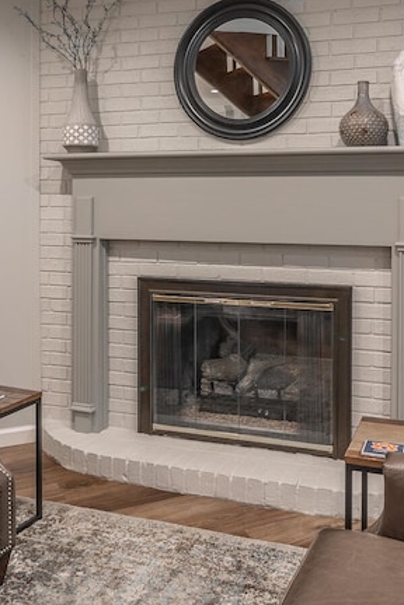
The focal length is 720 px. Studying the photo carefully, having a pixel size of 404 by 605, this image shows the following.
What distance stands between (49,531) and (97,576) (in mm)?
417

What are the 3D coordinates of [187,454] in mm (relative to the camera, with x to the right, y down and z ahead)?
(-67, 692, 3503)

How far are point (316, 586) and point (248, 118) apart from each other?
7.41ft

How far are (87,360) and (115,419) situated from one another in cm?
35

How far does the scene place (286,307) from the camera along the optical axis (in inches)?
135

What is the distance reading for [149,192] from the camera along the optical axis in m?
3.50

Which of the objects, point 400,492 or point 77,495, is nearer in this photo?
point 400,492

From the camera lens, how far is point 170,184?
11.3ft

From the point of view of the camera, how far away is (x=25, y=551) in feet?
9.15

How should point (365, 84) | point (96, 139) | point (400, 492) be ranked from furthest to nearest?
1. point (96, 139)
2. point (365, 84)
3. point (400, 492)

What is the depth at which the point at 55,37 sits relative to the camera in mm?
3684

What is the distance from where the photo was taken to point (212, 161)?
3325 mm

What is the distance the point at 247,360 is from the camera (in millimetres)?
3624

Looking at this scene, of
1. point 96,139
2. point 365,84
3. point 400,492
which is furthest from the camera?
point 96,139

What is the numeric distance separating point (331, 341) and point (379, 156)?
0.88 meters

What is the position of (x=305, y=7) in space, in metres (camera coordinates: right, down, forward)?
(0.48, -1.37, 3.20)

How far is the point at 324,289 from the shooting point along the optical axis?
10.9 ft

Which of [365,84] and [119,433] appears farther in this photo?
[119,433]

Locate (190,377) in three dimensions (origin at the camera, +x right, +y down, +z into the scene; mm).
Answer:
(-58, 363, 3731)

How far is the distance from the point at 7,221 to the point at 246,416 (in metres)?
1.59

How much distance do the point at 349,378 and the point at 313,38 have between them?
157cm

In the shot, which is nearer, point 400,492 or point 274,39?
point 400,492

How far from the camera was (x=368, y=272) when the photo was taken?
3235 millimetres
